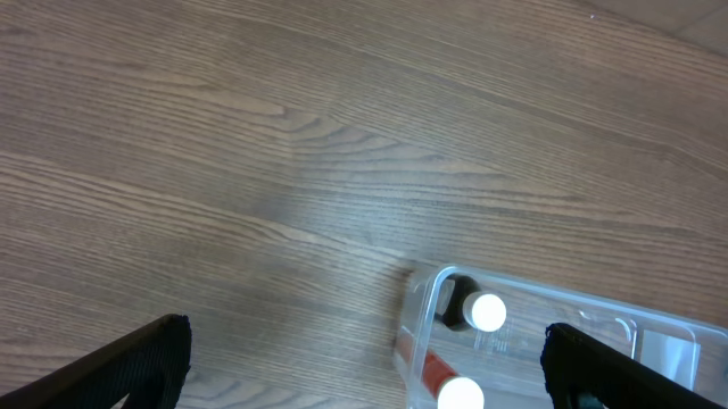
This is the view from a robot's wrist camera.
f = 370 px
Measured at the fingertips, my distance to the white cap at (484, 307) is 9 inches.
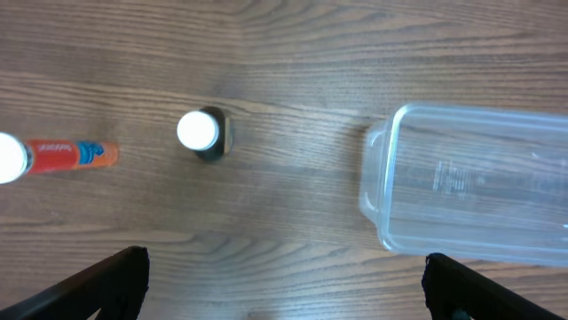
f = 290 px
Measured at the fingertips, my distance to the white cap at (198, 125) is 6 inches.
